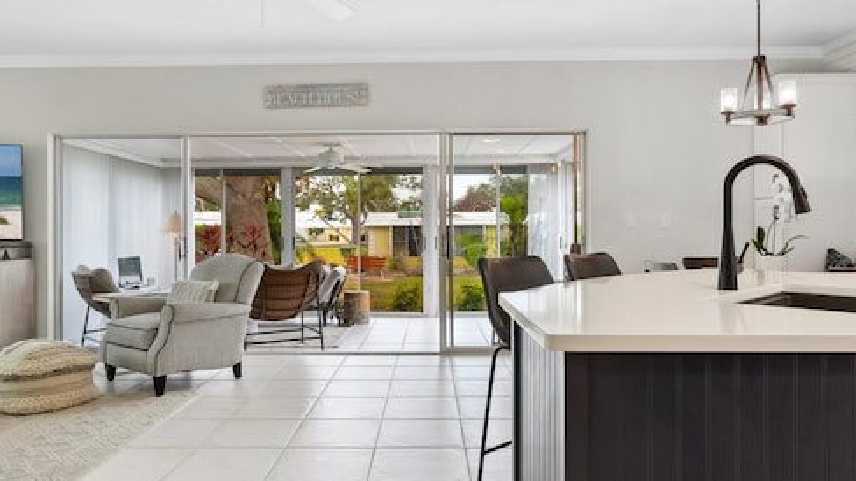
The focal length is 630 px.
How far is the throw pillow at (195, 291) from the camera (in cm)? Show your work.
Edge pixels: (169, 291), (216, 291)
Physical size ≈ 33.8 cm
Size in pixels = 216 − 169 = 47 px
Distance from the camera = focal length × physical size / size in pixels = 630 × 33.8 / 47 = 453.1 cm
